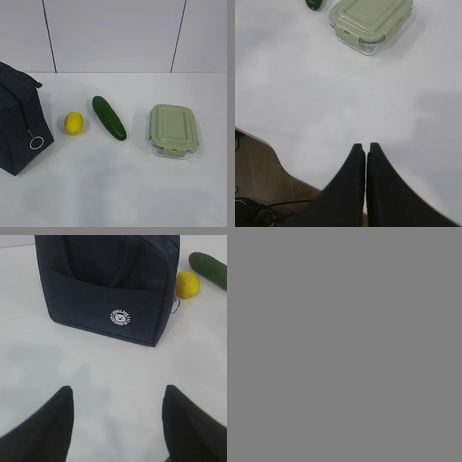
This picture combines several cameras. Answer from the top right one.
[INFO] tip-to-lunch box @ 372,19 offset: 2 cm right; 4 cm up; 31 cm forward
